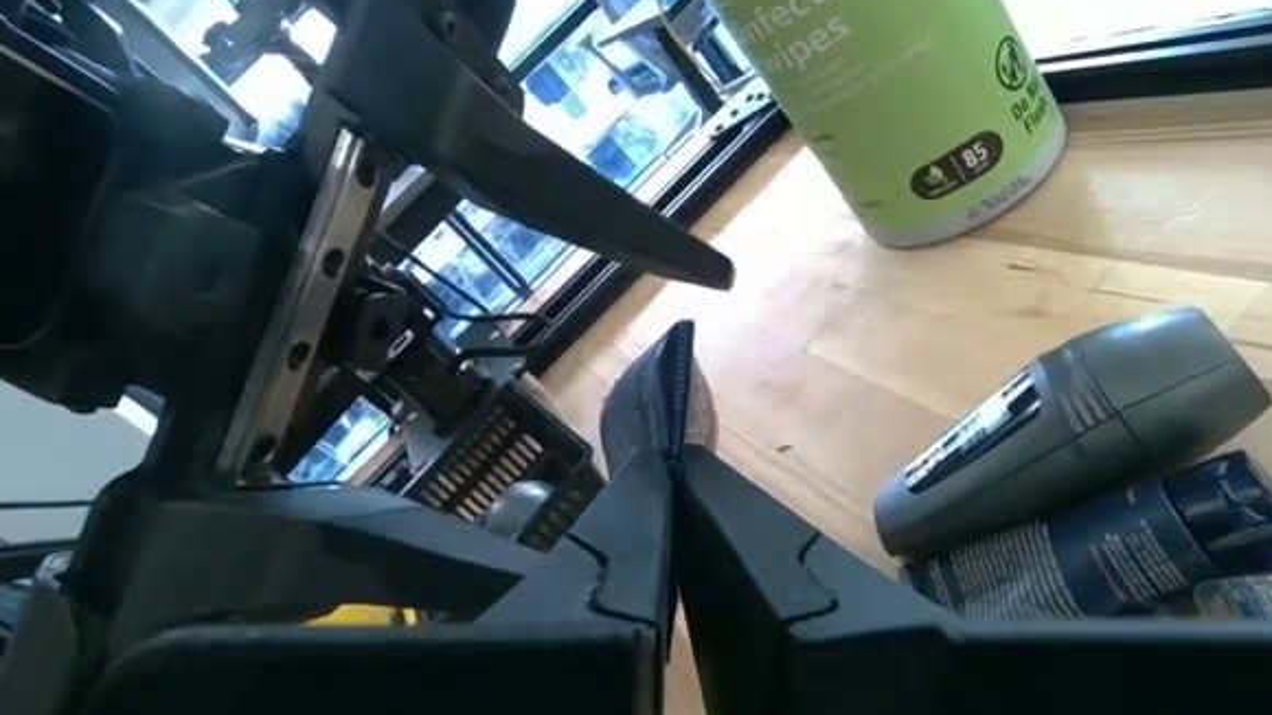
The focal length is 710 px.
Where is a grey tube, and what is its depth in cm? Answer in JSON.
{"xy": [1060, 448], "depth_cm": 19.2}
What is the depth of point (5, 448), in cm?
281.6
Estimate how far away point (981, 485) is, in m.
0.208
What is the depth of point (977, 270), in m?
0.318
